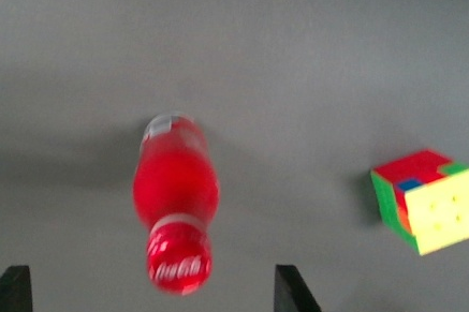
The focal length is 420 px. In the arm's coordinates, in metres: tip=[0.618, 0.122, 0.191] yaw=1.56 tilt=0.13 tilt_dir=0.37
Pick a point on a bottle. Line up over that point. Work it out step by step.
Bottle: pixel (176, 201)
Going straight down, the gripper lands at: (149, 223)
Gap right in the picture: about 0.014 m
Gap up in the picture: about 0.004 m
Picture right, in the arm's axes = (cos(yaw), sin(yaw)) = (cos(1.56), sin(1.56)) = (0.011, 1.000)
Picture up, in the arm's axes = (-sin(yaw), cos(yaw)) = (-1.000, 0.011)
Move = gap right * picture right + gap up * picture up = 0.014 * (0.011, 1.000) + 0.004 * (-1.000, 0.011) = (-0.004, 0.014) m
Target = tip + move = (0.618, 0.122) + (-0.004, 0.014) = (0.614, 0.136) m
Length of the move = sqrt((-0.004)^2 + 0.014^2) = 0.015 m
Lined up before moving (within 0.02 m)? 0.015 < 0.02, so yes
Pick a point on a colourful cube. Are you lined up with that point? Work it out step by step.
Colourful cube: pixel (427, 201)
Going straight down, the gripper lands at: (149, 223)
Gap right in the picture: about 0.217 m
Gap up in the picture: about -0.049 m (as if seen from straight overhead; perspective puts the point's pixel above the landing spot)
Picture right, in the arm's axes = (cos(yaw), sin(yaw)) = (cos(1.56), sin(1.56)) = (0.011, 1.000)
Picture up, in the arm's axes = (-sin(yaw), cos(yaw)) = (-1.000, 0.011)
Move = gap right * picture right + gap up * picture up = 0.217 * (0.011, 1.000) + (-0.049) * (-1.000, 0.011) = (0.051, 0.216) m
Target = tip + move = (0.618, 0.122) + (0.051, 0.216) = (0.669, 0.338) m
Length of the move = sqrt(0.051^2 + 0.216^2) = 0.222 m
Lined up (within 0.02 m)? 0.222 >= 0.02, so no
